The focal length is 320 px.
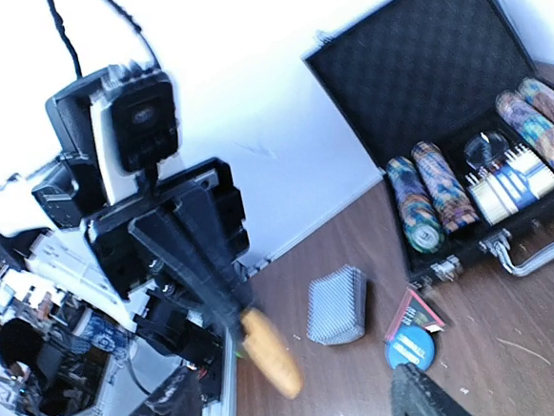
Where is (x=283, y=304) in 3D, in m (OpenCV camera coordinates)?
(0.010, 0.147, 0.479)

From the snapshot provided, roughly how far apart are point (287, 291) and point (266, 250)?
0.172 metres

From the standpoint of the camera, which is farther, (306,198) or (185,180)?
(306,198)

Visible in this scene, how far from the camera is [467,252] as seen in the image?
27.6cm

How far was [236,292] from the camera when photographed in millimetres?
146

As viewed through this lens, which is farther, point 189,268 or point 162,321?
point 162,321

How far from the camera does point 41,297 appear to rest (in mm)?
2686

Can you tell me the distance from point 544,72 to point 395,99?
276 mm

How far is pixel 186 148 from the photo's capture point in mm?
557

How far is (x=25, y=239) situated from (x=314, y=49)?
510 mm

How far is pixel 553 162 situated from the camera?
0.249m

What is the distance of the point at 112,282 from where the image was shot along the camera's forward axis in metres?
0.175

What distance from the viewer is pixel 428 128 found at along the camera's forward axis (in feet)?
1.410

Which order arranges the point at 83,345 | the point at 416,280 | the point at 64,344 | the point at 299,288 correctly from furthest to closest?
the point at 83,345, the point at 64,344, the point at 299,288, the point at 416,280

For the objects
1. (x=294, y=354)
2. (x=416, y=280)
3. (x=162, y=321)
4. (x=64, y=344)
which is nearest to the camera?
(x=416, y=280)

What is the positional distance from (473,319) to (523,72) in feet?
1.175

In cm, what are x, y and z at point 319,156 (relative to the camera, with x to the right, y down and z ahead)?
(7.6, -9.2, 56.8)

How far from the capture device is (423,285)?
31.1 cm

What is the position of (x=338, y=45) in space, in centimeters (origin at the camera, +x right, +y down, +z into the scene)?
(8.7, -23.8, 42.8)

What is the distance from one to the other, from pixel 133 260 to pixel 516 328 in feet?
1.002

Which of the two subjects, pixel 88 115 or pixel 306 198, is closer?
pixel 88 115

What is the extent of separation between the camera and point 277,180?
59.2cm

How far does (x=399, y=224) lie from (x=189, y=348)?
0.357 metres
